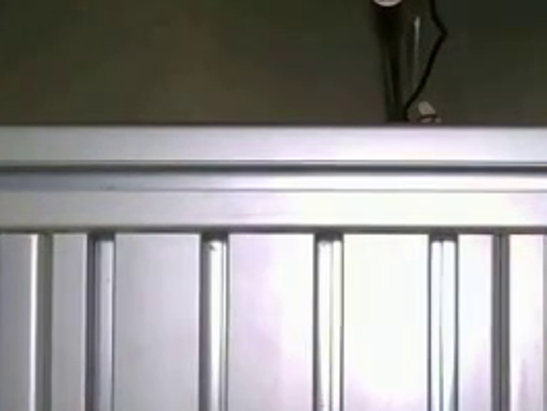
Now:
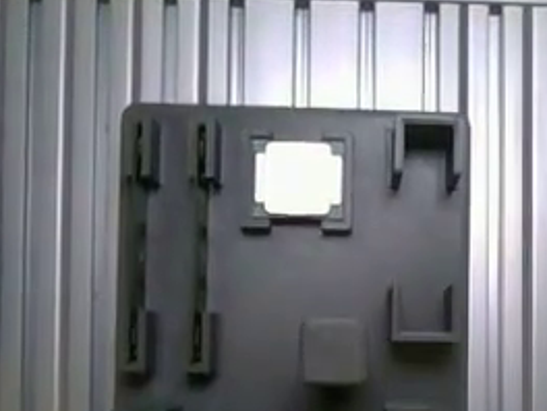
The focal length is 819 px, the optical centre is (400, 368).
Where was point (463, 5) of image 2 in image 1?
[498, 235]
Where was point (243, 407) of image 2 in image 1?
out of view
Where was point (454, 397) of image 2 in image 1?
out of view
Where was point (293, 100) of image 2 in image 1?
out of view
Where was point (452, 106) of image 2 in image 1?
out of view
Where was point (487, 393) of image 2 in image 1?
out of view
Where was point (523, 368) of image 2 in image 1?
out of view
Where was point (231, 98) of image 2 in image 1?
out of view
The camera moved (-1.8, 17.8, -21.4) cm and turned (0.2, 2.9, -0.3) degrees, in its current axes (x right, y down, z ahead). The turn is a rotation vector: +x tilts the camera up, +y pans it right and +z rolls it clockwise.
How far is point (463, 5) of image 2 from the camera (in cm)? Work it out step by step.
Same point in image 1: (498, 235)
Lens distortion: small
Without the rotation = (498, 235) rotated by (-0.2, -2.9, 0.3) degrees = (457, 239)
Shift in y = 239 - 5 = 234 px
Pixels from centre = 239 - 368 = -129 px
Depth = (focal length * move down - pixels from centre * move ahead) / shift = (819 * 17.8 - (-129) * (-21.4)) / 234 = (14578.2 - 2760.6) / 234 = 11817.6 / 234 = 50.5 cm
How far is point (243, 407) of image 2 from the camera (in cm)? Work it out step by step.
Same point in image 1: out of view, so can't triangulate
Estimated depth ≈ 47.2 cm
